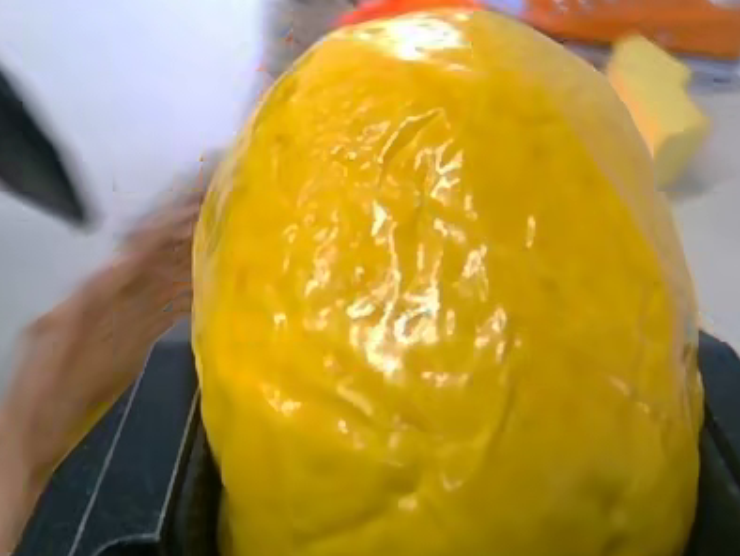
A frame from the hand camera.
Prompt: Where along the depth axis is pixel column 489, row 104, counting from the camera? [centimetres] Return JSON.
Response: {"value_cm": 6.4}

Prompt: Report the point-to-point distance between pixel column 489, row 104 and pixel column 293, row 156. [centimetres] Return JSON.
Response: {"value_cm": 1.7}

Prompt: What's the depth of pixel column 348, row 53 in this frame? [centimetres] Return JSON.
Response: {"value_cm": 6.9}

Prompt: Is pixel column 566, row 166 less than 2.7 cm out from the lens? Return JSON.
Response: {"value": false}

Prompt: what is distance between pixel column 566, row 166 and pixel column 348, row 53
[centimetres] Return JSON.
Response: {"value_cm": 2.3}

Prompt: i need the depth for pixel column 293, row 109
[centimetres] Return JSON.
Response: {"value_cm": 6.8}

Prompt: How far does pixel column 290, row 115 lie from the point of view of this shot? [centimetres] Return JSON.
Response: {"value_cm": 6.8}

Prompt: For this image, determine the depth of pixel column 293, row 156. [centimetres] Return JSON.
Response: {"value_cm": 6.5}

